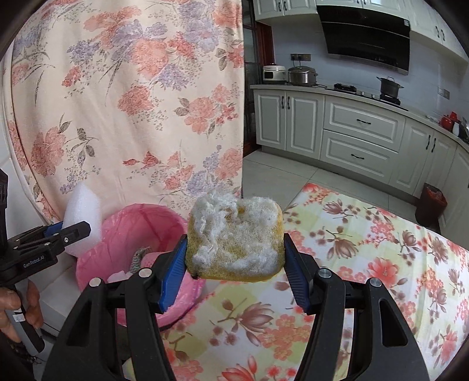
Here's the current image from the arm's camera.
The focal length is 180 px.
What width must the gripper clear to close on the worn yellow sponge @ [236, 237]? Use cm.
5.5cm
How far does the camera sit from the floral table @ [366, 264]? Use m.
0.252m
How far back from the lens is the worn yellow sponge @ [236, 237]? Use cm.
9.7cm
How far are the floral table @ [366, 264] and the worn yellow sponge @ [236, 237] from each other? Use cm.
30.7cm
